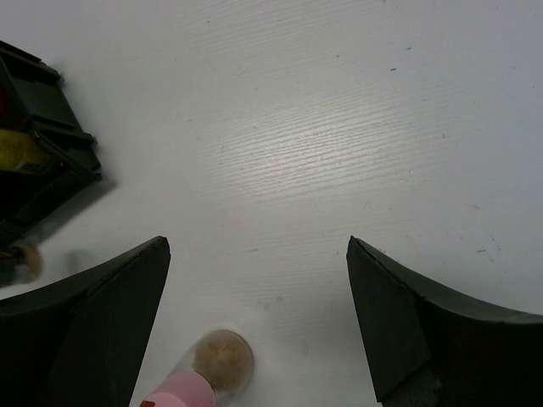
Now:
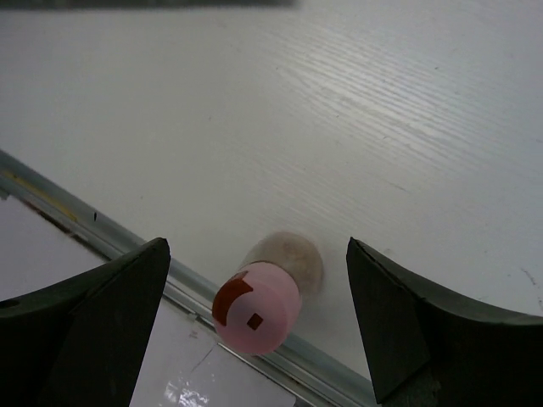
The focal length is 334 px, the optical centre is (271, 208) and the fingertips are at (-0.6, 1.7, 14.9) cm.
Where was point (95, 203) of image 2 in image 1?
out of view
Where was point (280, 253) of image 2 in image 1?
[203, 360]
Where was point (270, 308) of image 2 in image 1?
out of view
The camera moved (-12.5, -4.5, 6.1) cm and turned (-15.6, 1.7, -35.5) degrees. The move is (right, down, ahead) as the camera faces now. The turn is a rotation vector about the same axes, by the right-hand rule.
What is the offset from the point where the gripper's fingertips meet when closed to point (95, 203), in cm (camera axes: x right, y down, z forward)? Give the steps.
Match in image 1: out of view, so can't triangulate
Depth ≈ 33.1 cm
Right of the camera ≈ -17.7 cm
Down from the camera ≈ -0.5 cm
Offset = (right, down, depth) − fingertips = (-17.7, -0.5, 33.1) − (-0.6, 1.7, 14.9) = (-17.1, -2.2, 18.2) cm
Between the fingers? no
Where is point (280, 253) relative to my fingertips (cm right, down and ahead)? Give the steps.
Match in image 1: (203, 360)
Lens distortion: small
With the camera's turn undone = (203, 360) rotated by (15.6, -1.7, 35.5) degrees = (152, 201)
Parallax in x = 152 − 280 = -128 px
Pixels from centre = 152 − 271 = -119 px
Depth = (focal length × move right − pixels from centre × move ahead) / parallax = (334 × (-12.5) − (-119) × 6.1) / (-128) = (-4175 − (-725.9)) / (-128) = -3449.1 / (-128) = 26.9 cm
Right of the camera = (x − centre x) × depth / focal length = (280 − 271) × 26.9 / 334 = 0.7 cm
Down from the camera = (y − centre y) × depth / focal length = (253 − 208) × 26.9 / 334 = 3.6 cm
Offset = (right, down, depth) − fingertips = (0.7, 3.6, 26.9) − (-0.6, 1.7, 14.9) = (1.3, 1.9, 12.0) cm
Between the fingers? no
